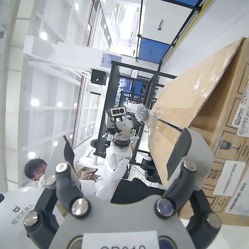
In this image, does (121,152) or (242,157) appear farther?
(121,152)

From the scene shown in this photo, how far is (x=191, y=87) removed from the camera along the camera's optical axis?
18.1cm

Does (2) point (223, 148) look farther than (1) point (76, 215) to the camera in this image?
Yes

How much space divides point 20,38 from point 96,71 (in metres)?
2.14

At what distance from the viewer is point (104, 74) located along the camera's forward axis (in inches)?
128.33

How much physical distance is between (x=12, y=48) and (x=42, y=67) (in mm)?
848

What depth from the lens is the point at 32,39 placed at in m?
2.81

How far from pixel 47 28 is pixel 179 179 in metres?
4.90

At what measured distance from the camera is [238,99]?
0.12 m

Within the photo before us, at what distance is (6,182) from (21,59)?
11.223 ft

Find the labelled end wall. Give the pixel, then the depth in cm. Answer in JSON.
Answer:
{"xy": [240, 132], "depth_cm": 12.5}

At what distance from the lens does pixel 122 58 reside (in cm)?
318.7

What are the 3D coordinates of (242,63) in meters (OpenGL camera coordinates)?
(0.131, 0.067, -0.112)

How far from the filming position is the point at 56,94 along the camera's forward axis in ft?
13.66

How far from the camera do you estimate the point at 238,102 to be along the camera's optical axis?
0.393 feet

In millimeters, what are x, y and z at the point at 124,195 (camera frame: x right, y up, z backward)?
(-4, -532, -857)

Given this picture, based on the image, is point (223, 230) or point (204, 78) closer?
point (204, 78)

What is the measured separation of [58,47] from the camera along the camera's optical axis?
3296 mm
